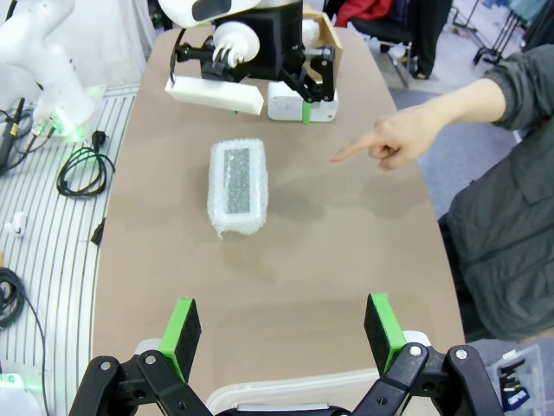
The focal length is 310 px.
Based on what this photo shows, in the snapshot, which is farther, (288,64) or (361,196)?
(361,196)

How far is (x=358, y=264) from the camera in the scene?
0.490m

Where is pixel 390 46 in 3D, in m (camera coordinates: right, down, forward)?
(0.959, -1.423, 2.301)

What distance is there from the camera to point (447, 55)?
8.316ft

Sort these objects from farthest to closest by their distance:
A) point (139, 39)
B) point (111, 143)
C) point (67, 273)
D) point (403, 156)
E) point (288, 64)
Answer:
point (139, 39) > point (111, 143) > point (67, 273) > point (403, 156) > point (288, 64)

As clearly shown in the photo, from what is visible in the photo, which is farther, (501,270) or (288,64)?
(501,270)

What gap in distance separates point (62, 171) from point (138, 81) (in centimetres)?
141.3

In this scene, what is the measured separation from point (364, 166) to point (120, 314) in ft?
1.635

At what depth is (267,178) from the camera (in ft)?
1.826

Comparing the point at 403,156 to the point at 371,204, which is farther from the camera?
the point at 371,204

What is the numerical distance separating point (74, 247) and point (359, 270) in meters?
0.598

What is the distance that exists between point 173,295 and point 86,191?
0.414 meters

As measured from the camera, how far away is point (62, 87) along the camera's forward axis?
63.8 cm

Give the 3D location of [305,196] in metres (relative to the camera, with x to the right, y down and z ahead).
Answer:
(0.047, -0.031, 0.543)

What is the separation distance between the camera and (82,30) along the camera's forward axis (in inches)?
50.48

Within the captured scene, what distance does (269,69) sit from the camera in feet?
0.845

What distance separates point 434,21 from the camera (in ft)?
5.784

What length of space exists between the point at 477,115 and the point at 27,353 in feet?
3.152

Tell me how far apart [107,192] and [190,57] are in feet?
1.824

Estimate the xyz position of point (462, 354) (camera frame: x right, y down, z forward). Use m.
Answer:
(0.062, 0.047, 0.086)

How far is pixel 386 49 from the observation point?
7.589 feet

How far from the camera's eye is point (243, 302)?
0.452 metres

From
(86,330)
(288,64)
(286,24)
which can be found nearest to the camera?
(286,24)
